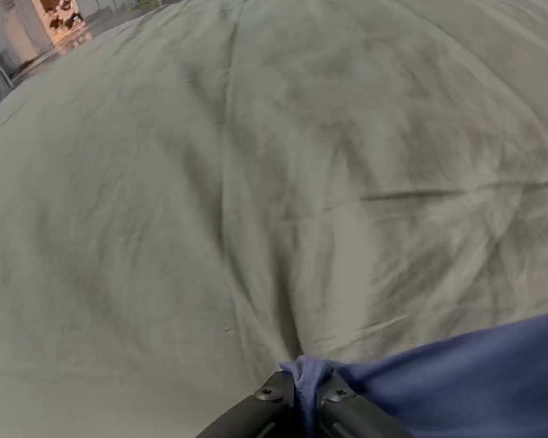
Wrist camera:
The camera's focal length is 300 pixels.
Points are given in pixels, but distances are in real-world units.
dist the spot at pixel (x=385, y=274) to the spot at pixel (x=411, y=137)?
Approx. 0.083 m
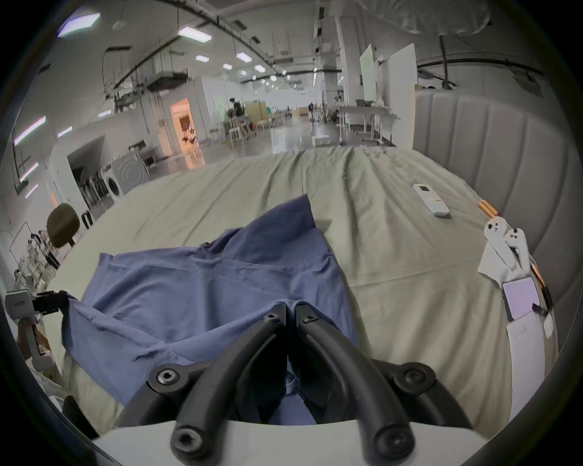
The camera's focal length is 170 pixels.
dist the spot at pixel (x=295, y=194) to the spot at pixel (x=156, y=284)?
Approx. 0.376 m
